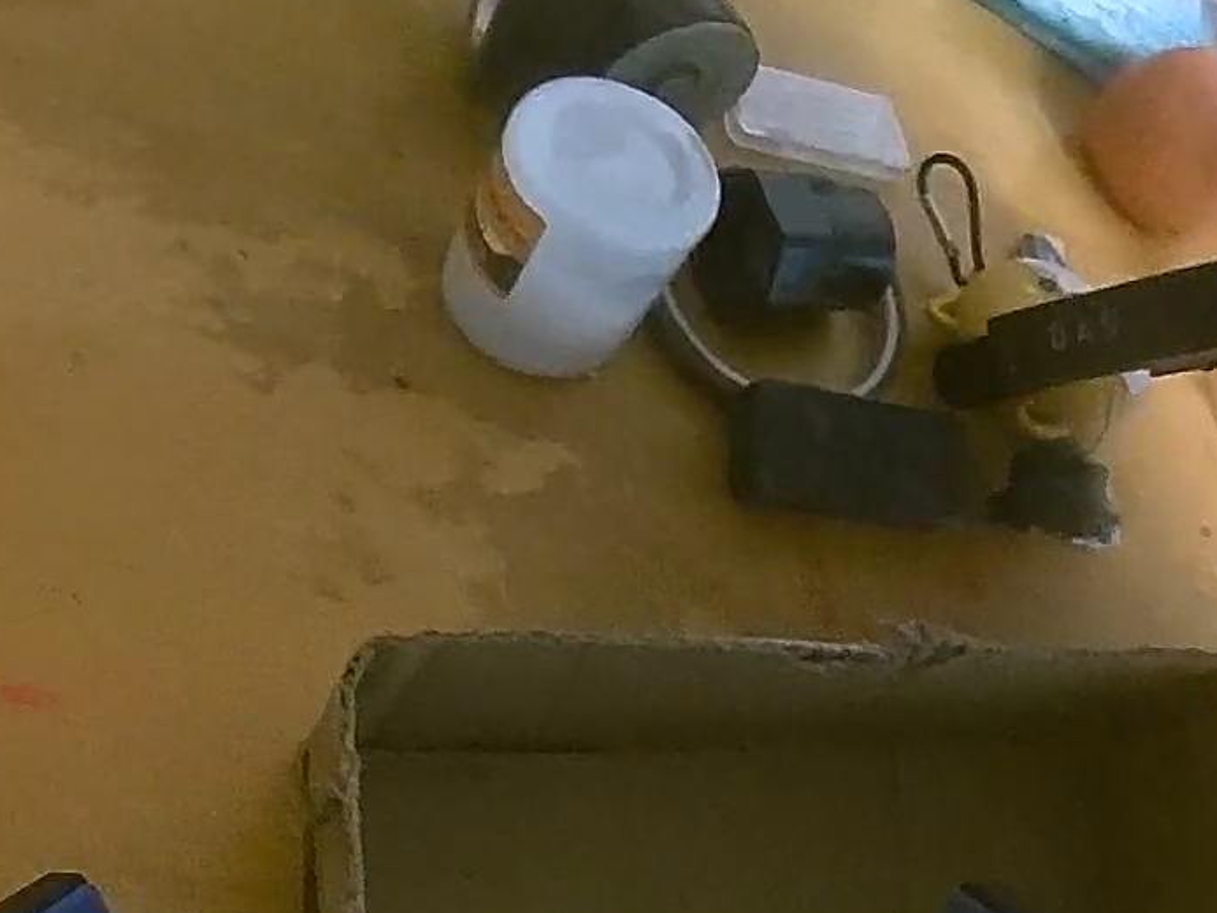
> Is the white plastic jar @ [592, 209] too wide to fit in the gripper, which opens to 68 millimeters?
Nope
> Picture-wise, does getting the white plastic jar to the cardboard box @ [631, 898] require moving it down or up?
Down
